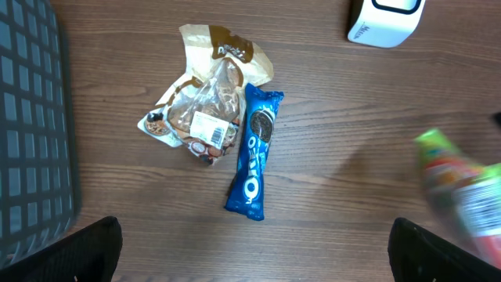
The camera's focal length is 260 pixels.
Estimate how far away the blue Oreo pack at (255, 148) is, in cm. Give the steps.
Actual span ≈ 18.1 cm
Opposite edges: (244, 214), (265, 91)
Span in the image = √((265 - 244)² + (214 - 91)²) = 125 px
Distance from the camera = focal length · actual span / span in the image = 260 · 18.1 / 125 = 37.6 cm
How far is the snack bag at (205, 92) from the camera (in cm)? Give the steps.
Actual span ≈ 17.6 cm
Opposite edges: (179, 145), (234, 35)
Span in the image = √((234 - 179)² + (145 - 35)²) = 123 px
Distance from the camera = focal length · actual span / span in the image = 260 · 17.6 / 123 = 37.2 cm
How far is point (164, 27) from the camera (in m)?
0.408
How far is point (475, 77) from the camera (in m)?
0.437
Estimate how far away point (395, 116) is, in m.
0.422
